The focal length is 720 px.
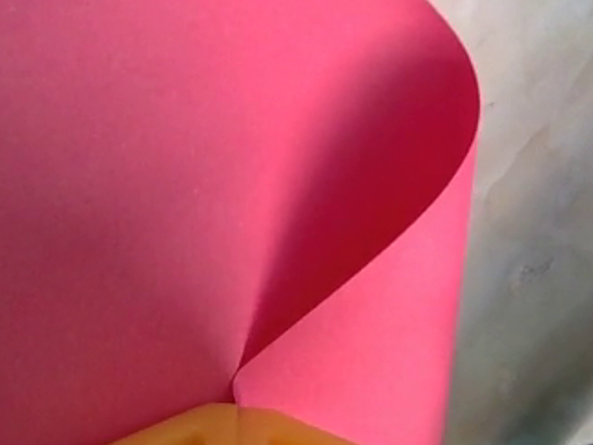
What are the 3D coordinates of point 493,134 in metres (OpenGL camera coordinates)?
(0.030, 0.014, -0.113)

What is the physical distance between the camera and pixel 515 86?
0.367 feet

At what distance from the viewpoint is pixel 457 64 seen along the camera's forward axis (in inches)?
3.87

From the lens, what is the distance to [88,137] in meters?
0.067

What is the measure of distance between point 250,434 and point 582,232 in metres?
0.094

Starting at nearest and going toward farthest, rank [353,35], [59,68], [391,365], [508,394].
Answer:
[59,68] → [353,35] → [391,365] → [508,394]

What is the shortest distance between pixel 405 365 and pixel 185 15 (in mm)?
75

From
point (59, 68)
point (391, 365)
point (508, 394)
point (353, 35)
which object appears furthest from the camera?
point (508, 394)

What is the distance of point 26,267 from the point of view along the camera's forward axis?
6.8 centimetres

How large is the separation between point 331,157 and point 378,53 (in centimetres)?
1.4

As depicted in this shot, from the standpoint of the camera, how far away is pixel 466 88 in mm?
102

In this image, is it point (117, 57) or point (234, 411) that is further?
point (234, 411)

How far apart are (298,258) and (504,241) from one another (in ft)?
0.167

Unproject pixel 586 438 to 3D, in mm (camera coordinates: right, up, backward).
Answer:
(77, -58, -202)

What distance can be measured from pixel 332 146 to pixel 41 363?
43 mm

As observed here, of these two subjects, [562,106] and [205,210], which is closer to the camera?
[205,210]

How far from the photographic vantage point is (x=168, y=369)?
0.085 m

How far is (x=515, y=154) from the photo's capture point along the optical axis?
120 millimetres

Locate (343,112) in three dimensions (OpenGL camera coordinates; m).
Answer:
(0.006, 0.014, -0.089)

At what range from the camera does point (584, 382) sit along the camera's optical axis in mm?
185

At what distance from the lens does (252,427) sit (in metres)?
0.084

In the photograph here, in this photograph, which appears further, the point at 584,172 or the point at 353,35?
the point at 584,172
